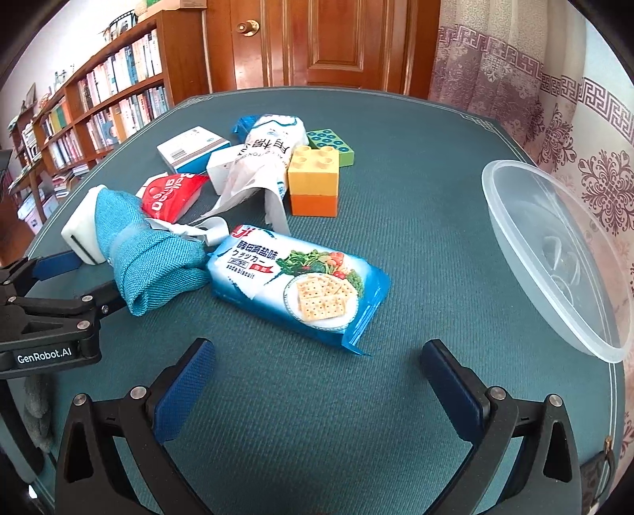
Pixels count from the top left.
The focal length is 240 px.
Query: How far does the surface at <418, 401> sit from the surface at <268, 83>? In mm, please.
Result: approx. 994 mm
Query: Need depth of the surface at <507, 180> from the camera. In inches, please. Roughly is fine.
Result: approx. 7 in
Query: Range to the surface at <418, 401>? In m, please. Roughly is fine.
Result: approx. 0.10 m
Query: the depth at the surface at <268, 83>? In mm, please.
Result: approx. 704 mm
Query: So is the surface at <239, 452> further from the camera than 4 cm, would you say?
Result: yes
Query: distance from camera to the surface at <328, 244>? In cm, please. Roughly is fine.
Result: approx. 16 cm
